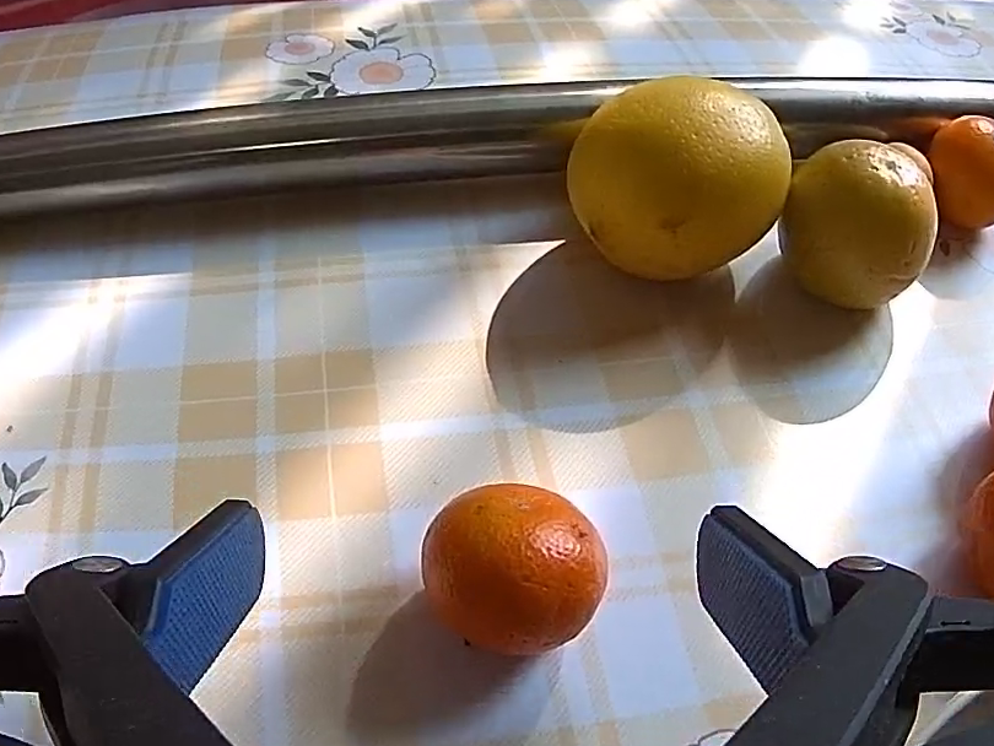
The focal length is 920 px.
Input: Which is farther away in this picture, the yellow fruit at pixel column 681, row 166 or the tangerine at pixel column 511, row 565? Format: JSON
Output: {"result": "yellow fruit"}
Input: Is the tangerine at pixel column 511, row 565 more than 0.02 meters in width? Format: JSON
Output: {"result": true}
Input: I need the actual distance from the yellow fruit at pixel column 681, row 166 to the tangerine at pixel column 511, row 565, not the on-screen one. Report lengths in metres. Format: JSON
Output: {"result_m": 0.11}
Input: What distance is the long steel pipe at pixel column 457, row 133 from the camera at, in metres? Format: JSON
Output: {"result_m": 0.26}
